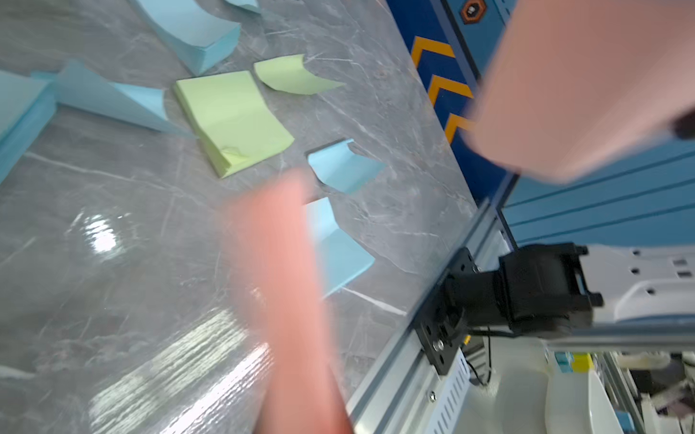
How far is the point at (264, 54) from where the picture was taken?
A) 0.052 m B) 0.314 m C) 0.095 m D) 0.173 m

B

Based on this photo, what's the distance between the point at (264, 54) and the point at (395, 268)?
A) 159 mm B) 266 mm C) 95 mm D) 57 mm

B

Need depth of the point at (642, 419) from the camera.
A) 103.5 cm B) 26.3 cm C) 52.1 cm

A

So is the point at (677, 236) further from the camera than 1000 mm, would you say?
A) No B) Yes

A

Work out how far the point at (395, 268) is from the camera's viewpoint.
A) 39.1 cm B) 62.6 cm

A

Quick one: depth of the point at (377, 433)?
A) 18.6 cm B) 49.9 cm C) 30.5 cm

C

